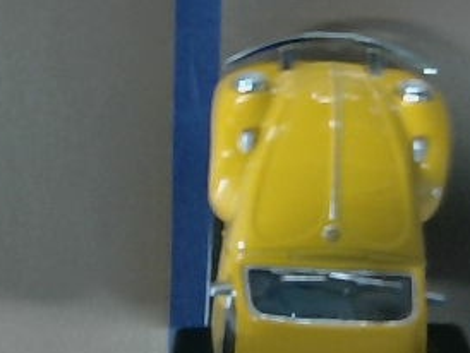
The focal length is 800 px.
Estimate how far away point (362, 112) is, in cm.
15.2
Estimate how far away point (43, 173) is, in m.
0.178
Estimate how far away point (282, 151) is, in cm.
15.1
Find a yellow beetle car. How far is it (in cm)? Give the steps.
Pixel: (330, 125)
Edges: (216, 267), (424, 267)
Size in pixels = 424 - 216 = 208 px
Real size: about 3.9 cm
Distance = focal length * real size / size in pixels = 800 * 3.9 / 208 = 15.0 cm
